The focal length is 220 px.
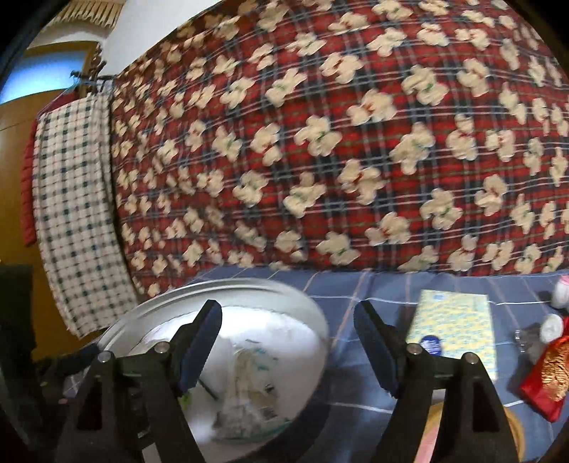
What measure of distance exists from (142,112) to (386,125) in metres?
0.695

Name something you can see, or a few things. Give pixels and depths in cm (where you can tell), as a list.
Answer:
- blue cloth (356, 285): 36.4 cm
- red bear-print quilt (338, 142): 32.0 cm
- red packet (548, 374)
- yellow dotted tissue pack (459, 328): 14.5 cm
- cotton swab bag (249, 385): 15.7 cm

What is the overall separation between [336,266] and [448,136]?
12.51 inches

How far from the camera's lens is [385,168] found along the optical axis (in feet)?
1.009

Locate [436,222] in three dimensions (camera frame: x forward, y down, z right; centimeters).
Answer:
(30.7, -3.9, 25.3)

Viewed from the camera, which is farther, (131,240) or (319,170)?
(131,240)

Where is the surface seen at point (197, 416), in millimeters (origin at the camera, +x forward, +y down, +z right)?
(146, 160, -84)

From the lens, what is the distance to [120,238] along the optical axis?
686mm

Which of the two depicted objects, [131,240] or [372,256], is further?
[131,240]

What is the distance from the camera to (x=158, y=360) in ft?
0.212

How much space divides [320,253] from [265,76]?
37.0cm

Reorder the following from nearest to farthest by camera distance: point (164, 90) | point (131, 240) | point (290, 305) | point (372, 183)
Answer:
point (290, 305), point (372, 183), point (164, 90), point (131, 240)

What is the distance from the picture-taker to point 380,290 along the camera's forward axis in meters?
0.333

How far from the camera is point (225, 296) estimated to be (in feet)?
1.048

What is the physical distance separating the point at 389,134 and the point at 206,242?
20.00 inches

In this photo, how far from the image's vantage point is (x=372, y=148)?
303 millimetres

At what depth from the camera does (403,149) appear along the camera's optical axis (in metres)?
0.284

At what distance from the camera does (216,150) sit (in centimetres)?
41.9
